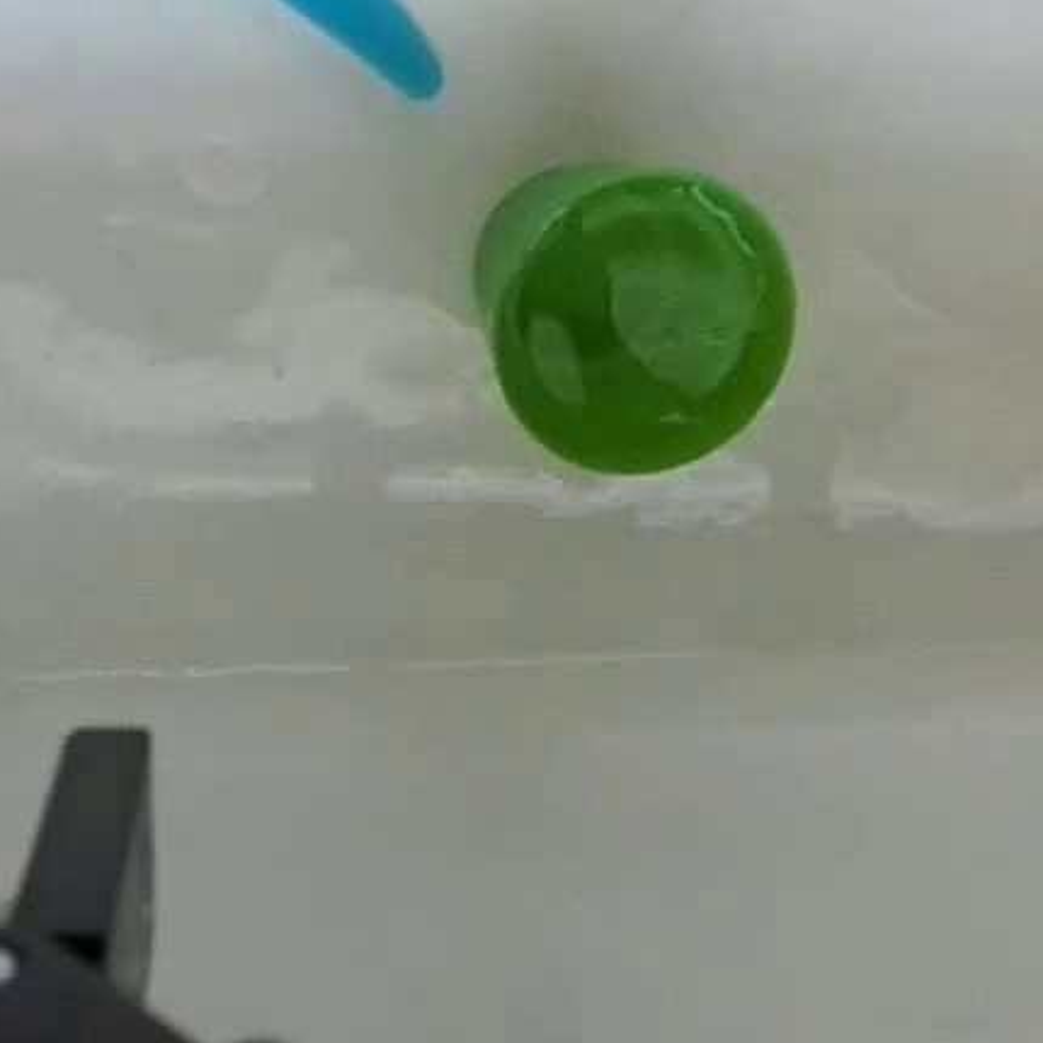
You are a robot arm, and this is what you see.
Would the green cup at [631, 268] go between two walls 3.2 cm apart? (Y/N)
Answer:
N
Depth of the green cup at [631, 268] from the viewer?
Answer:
44.6 cm
